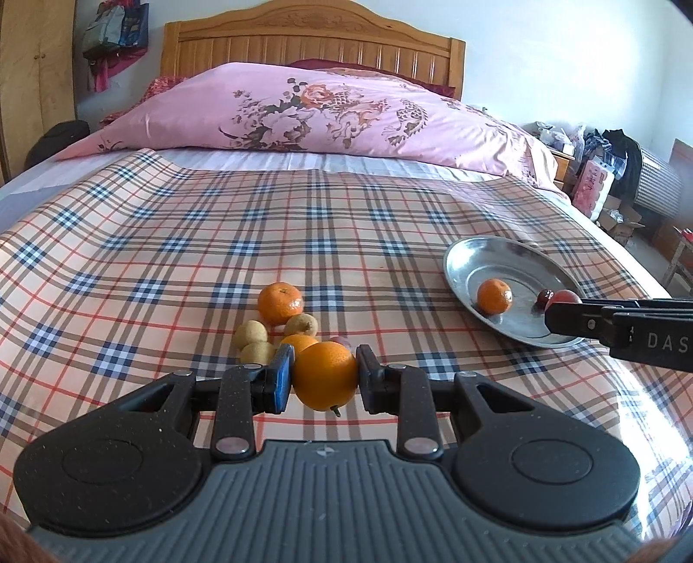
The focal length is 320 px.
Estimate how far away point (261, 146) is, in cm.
80.2
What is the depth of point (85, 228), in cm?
37.5
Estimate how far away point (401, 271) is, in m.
0.384
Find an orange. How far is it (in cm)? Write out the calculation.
Pixel: (326, 376)
Endpoints: (325, 341), (325, 411)
Size in the image = 411 - 341 = 70 px
Real size ~ 3.0 cm
Depth = focal length * real size / size in the image = 320 * 3.0 / 70 = 13.7 cm
